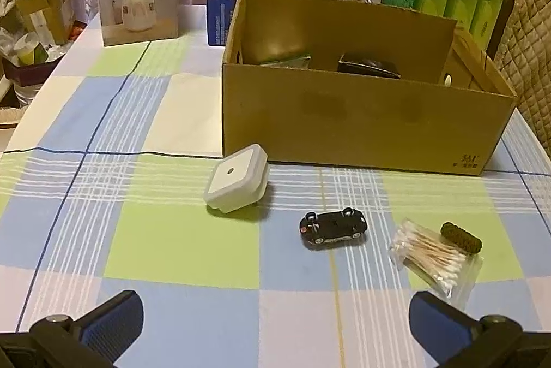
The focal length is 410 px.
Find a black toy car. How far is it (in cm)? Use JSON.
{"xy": [325, 227], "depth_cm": 39.2}
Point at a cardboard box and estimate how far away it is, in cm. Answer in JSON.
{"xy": [322, 114], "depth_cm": 41.8}
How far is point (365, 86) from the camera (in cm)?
39.0
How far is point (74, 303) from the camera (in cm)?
32.6
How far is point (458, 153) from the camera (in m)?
0.461
